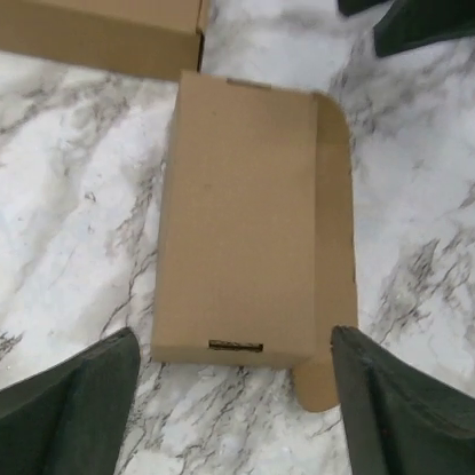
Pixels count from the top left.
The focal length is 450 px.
Sideways adjustment for the box at pixel (152, 39)?
64 millimeters to the left
Along the approach vector, what's the offset from the TCP to the cardboard at pixel (256, 268)?
about 91 millimeters
How far forward along the gripper's axis does the box at pixel (152, 39) sit relative to the gripper's fingertips?
about 250 millimeters
The gripper needs to line up with the cardboard at pixel (256, 268); what side-to-side move does that take?
8 millimeters to the right
